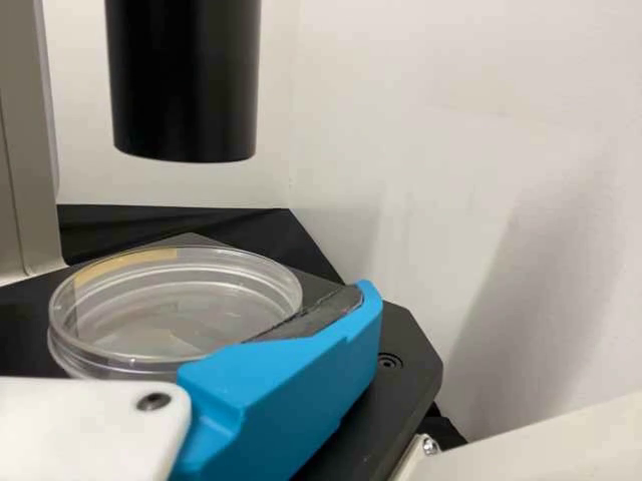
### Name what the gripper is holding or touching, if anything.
A clear round dish

### Range to pixel (266, 265)?
0.205 m

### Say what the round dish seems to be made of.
Clear plastic or glass

### Give me the direct distance from the black microscope stage @ (406, 351) to the petri dish @ (171, 310).
0.098 m

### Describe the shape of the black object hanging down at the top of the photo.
It is a cylinder with a flat bottom end.

### What is the depth value of the black microscope stage @ (406, 351)?
0.169 m

